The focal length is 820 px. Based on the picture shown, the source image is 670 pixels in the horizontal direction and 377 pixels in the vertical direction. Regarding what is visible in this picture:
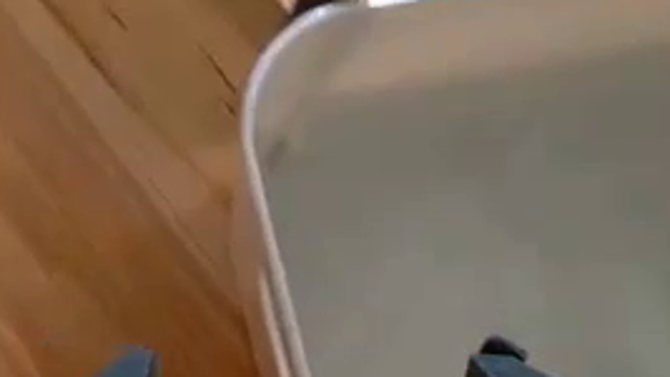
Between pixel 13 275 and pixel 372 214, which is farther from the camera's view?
pixel 372 214

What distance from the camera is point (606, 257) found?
241 millimetres

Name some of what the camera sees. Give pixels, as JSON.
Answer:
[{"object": "translucent grey-white mesh basket", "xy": [626, 265]}]

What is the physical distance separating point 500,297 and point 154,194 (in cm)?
9.8

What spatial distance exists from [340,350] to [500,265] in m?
0.052

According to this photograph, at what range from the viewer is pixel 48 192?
0.202 m

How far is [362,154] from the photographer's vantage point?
0.229 meters

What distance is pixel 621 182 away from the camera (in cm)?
24.8

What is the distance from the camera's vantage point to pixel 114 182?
208mm

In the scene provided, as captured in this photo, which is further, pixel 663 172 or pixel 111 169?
pixel 663 172

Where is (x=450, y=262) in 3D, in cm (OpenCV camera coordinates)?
(3.1, 2.0, 22.8)

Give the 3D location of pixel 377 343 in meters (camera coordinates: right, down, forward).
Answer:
(0.011, 0.041, 0.216)

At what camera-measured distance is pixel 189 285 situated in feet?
0.678

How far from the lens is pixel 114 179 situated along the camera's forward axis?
20.8 centimetres

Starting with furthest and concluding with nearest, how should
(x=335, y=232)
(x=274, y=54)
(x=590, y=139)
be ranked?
1. (x=590, y=139)
2. (x=335, y=232)
3. (x=274, y=54)

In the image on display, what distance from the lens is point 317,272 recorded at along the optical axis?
0.711 feet

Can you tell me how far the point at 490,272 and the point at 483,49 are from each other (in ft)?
0.211

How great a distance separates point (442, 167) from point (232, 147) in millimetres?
60
